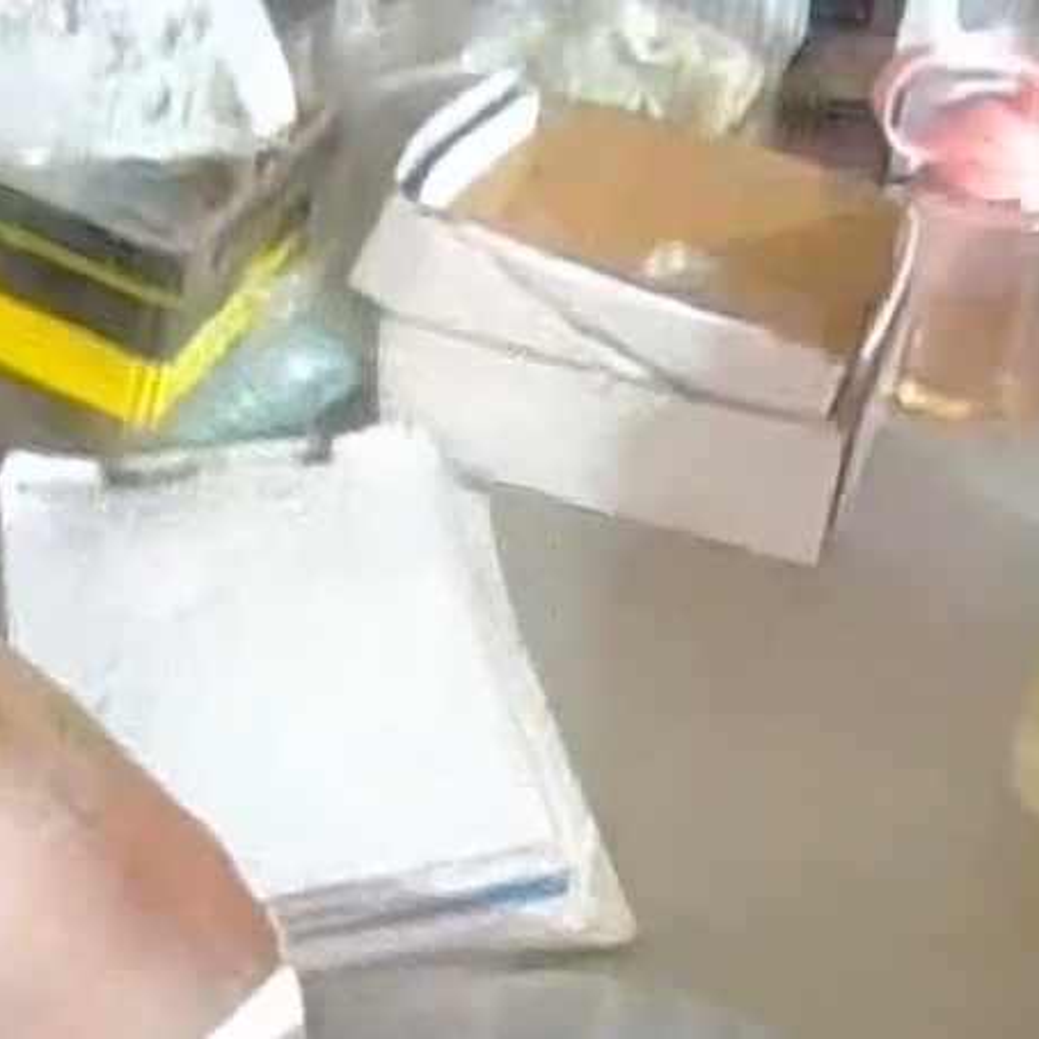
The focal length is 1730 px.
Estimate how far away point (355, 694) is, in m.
0.752
